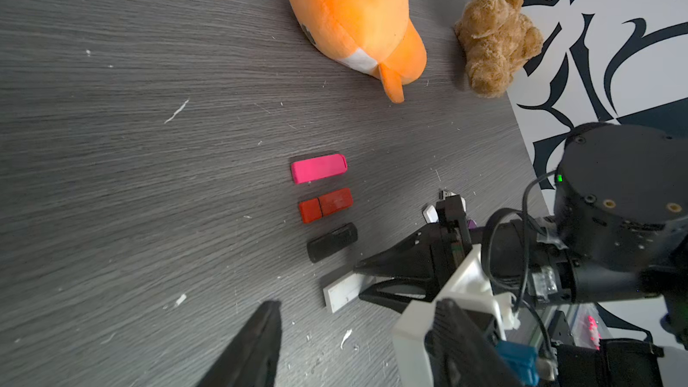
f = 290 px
> How far from the tips of my gripper is the pink drive?
7.0 inches.
